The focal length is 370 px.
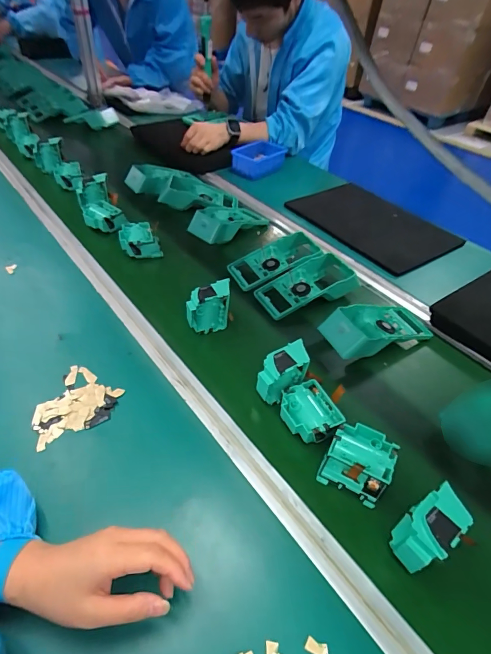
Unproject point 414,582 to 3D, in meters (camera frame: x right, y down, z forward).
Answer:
(0.175, 0.269, 0.373)

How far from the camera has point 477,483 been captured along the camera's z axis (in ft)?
1.53

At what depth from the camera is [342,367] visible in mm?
584

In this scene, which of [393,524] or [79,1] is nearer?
[393,524]

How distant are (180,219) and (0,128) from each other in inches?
29.63

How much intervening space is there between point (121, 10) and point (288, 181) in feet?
3.27

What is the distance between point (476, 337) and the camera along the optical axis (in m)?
0.62

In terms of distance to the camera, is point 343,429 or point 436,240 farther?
point 436,240

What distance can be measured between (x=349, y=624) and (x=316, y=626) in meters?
0.03

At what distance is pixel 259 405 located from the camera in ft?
1.73

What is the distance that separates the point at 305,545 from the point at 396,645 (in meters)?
0.11

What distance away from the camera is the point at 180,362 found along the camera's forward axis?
55.8cm

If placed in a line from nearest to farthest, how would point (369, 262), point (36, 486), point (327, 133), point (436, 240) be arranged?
1. point (36, 486)
2. point (369, 262)
3. point (436, 240)
4. point (327, 133)

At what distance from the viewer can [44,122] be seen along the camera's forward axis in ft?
4.28

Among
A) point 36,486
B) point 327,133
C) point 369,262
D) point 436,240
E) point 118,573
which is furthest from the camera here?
point 327,133

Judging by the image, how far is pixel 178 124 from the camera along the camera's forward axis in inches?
51.22

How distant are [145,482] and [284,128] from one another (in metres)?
1.11

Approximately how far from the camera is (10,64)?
1.72m

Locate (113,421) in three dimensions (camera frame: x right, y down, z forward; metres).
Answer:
(-0.180, 0.130, 0.476)

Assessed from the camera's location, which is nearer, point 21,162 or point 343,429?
point 343,429

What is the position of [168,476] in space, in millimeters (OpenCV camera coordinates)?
(-95, 186, 430)

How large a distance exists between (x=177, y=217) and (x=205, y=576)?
75.2 centimetres

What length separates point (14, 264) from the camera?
2.269ft
